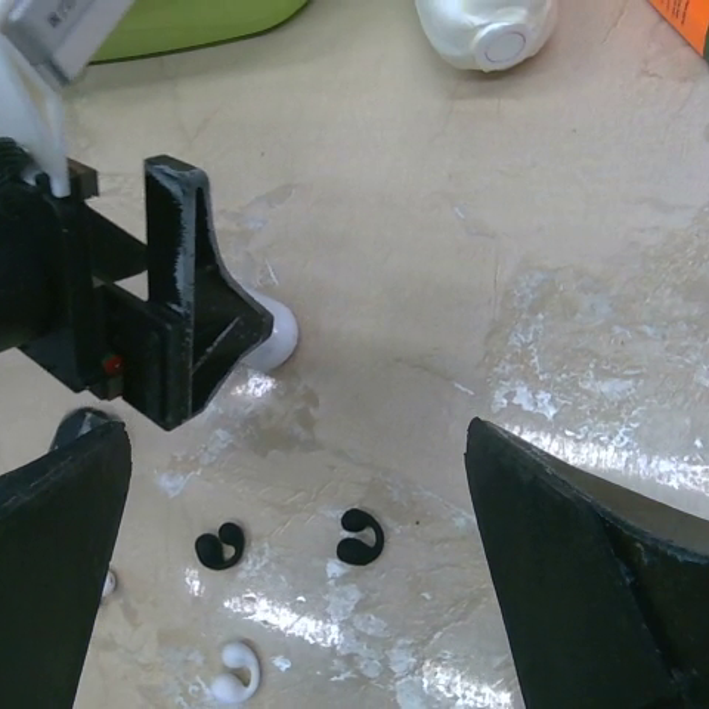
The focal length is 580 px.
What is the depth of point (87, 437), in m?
0.13
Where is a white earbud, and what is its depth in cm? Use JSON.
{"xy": [238, 660], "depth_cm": 29.2}
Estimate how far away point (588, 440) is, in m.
0.27
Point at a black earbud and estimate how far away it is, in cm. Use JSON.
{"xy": [353, 553], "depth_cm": 28.3}
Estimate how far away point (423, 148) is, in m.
0.34
